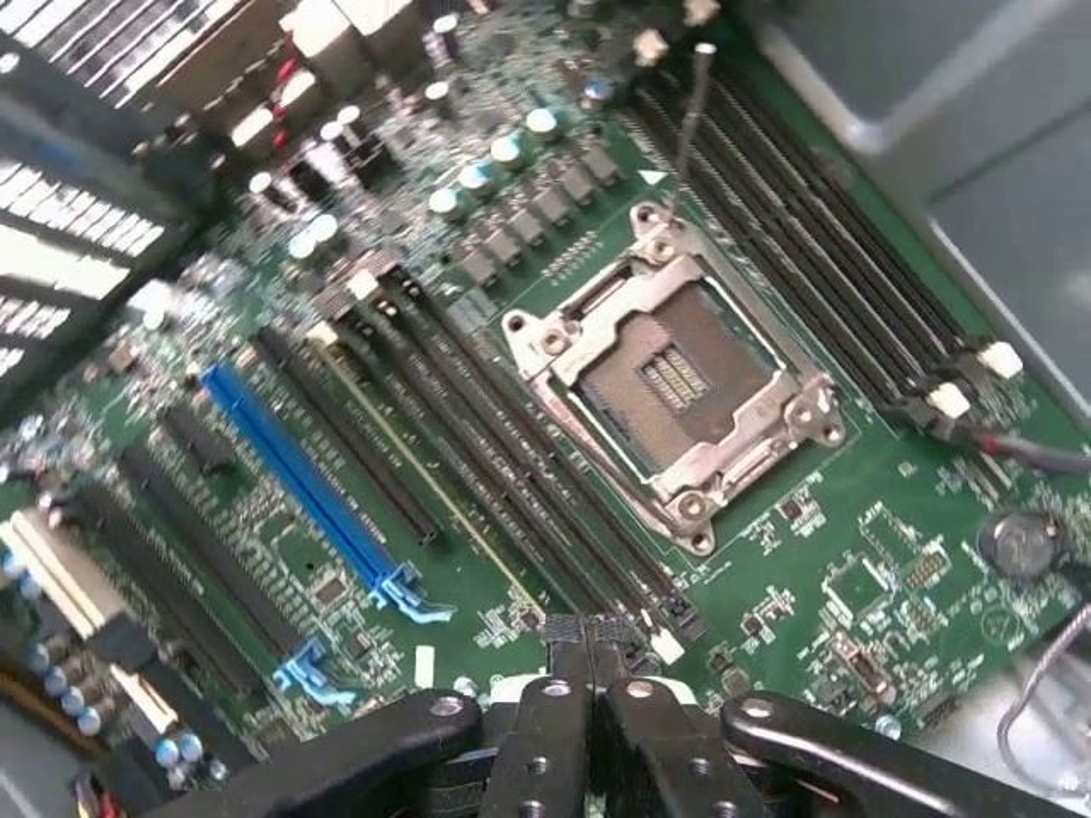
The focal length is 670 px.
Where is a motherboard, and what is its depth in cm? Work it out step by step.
Location: (437, 409)
Edges: (193, 785), (889, 208)
Apparent span = sqrt((889 - 193)^2 + (785 - 208)^2) = 904 px
True span ≈ 30.8 cm
Depth = focal length * true span / apparent span = 670 * 30.8 / 904 = 22.8 cm
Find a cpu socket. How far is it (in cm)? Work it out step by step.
Location: (669, 370)
Edges: (591, 280), (759, 476)
Apparent span = sqrt((759 - 591)^2 + (476 - 280)^2) = 258 px
True span ≈ 8.4 cm
Depth = focal length * true span / apparent span = 670 * 8.4 / 258 = 21.8 cm
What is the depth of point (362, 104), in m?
0.228
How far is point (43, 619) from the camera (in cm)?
22.8
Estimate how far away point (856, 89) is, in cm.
20.7
